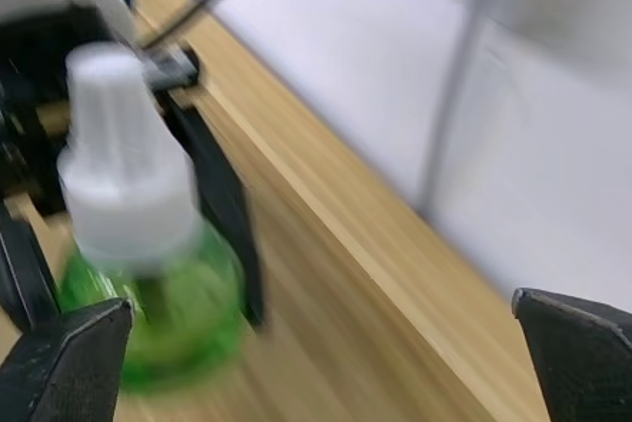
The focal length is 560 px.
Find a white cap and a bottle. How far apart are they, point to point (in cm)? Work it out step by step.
White cap: pixel (127, 180), depth ≈ 10.9 cm
Bottle: pixel (146, 249), depth ≈ 12.0 cm
Offset across the image ≈ 1.3 cm
Depth offset = 12.0 − 10.9 = 1.1 cm
Distance = √(offset across the image² + depth offset²) = √(1.3² + 1.1²) = 1.7 cm
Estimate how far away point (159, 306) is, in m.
0.13
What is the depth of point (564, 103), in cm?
24.8
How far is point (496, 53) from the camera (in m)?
0.27
